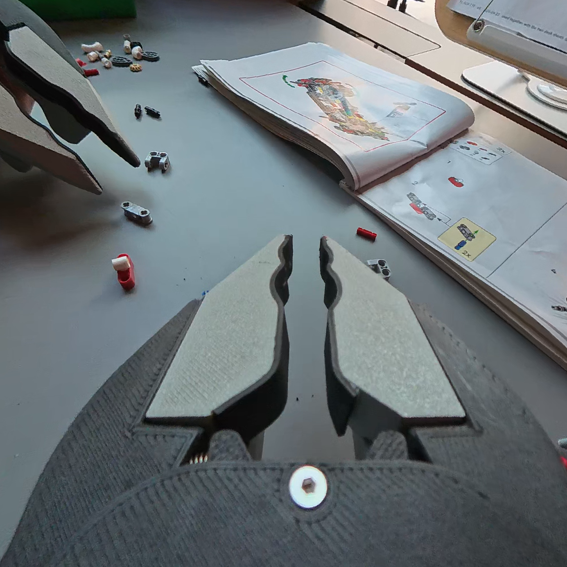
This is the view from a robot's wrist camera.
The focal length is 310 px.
- Measure how far the point at (237, 69) and the red pin at (366, 233) are from each other.
[1] 58.3 centimetres
[2] 125.9 centimetres
[3] 12.5 centimetres
[4] 27.0 centimetres
- 4
- Estimate the true distance between the open instruction booklet at (338, 106) and the point at (543, 246).
[1] 11.7 centimetres
[2] 2.8 centimetres
[3] 5.7 centimetres
[4] 23.7 centimetres
- 4
- In this picture, how far from the camera is the point at (508, 101)?
[1] 78.8 centimetres
[2] 17.8 centimetres
[3] 37.4 centimetres
[4] 165.9 centimetres
- 3
- How far off is the point at (266, 128) from whoever took this picture?
[1] 82.6 centimetres
[2] 31.2 centimetres
[3] 19.2 centimetres
[4] 50.8 centimetres
- 2
- Between the point at (346, 377) and the point at (543, 36), what's closest to the camera?
[1] the point at (346, 377)
[2] the point at (543, 36)
- 1
- What distance is the red pin at (366, 233) from the camera at?
[1] 7.8 centimetres
[2] 41.8 centimetres
[3] 23.8 centimetres
[4] 13.6 centimetres
- 3
- Any idea how far the point at (543, 36) is from the point at (261, 386)?
[1] 44.0 centimetres
[2] 21.4 centimetres
- 1
- I want to know how far the point at (266, 128) is from the point at (346, 377).
[1] 133.8 centimetres
[2] 30.1 centimetres
[3] 63.4 centimetres
[4] 14.2 centimetres
- 2
